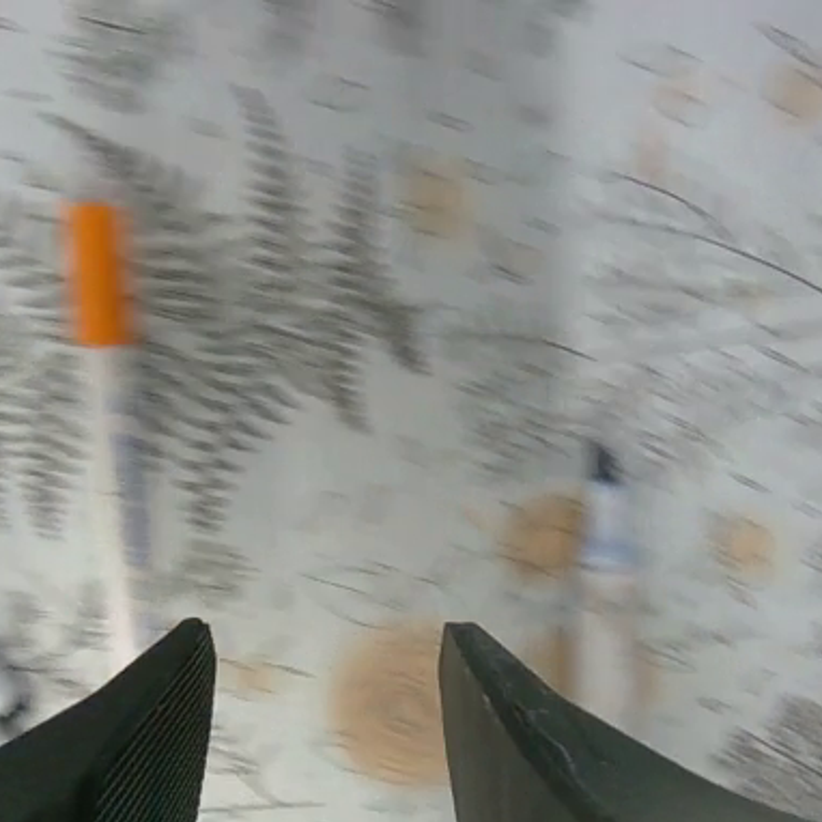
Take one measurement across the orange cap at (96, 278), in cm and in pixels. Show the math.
Actual size ≈ 3.0 cm
Edge pixels: (90, 203), (103, 344)
Size in pixels = √((103 - 90)² + (344 - 203)²) = 142 px
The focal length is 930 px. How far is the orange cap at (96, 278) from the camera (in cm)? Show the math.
Depth = focal length · actual size / size in pixels = 930 · 3.0 / 142 = 19.6 cm
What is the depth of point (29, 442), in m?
0.223
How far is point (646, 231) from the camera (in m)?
0.201
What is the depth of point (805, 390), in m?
0.208
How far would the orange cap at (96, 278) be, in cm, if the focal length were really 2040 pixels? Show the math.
Depth = focal length · actual size / size in pixels = 2040 · 3.0 / 142 = 43.1 cm
